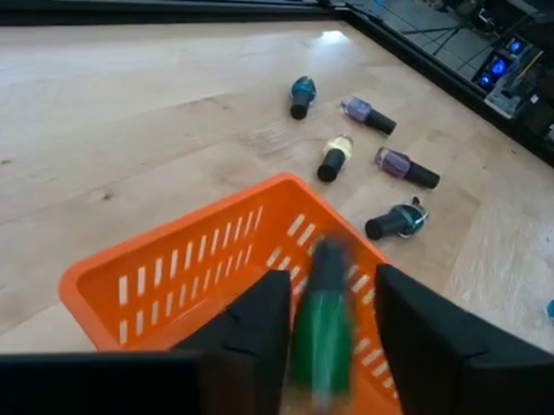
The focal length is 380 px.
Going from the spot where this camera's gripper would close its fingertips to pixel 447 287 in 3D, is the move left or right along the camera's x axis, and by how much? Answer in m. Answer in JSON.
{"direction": "right", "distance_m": 0.106}

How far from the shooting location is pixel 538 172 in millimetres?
518

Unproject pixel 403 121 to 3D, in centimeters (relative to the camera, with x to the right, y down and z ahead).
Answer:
(15.3, -10.4, 44.6)

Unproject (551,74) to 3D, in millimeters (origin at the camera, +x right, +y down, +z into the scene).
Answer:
(229, -111, 299)

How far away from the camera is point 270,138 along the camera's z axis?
1.007 feet

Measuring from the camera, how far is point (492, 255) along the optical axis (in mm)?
315

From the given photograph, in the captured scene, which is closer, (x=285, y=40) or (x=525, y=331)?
(x=525, y=331)

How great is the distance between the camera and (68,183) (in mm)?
203

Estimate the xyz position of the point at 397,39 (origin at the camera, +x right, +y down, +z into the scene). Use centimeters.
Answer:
(21.1, -29.3, 64.3)

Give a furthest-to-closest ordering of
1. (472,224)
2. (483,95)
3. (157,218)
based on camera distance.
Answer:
(483,95) → (472,224) → (157,218)

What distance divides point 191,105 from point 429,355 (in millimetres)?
271

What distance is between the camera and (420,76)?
612 millimetres

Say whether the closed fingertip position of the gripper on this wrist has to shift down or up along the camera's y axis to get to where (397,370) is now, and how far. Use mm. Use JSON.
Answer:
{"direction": "down", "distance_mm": 18}

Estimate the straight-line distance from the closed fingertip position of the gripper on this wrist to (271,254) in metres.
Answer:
0.09

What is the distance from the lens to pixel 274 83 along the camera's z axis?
38.1 cm

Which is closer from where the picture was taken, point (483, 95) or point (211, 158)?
point (211, 158)

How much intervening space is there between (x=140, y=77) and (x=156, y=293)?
0.21 meters

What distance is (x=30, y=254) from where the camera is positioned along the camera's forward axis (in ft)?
0.56

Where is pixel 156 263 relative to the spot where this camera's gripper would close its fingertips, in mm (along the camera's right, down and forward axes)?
(-60, 0, 30)

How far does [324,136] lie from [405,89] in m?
0.26

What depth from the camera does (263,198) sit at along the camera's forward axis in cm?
17.2

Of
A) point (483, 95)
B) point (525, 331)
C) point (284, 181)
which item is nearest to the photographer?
point (284, 181)

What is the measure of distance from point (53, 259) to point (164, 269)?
6.3 cm

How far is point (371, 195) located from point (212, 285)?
0.17 m

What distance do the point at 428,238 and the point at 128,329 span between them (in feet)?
0.77

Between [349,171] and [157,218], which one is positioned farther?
[349,171]

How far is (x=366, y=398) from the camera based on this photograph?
0.579ft
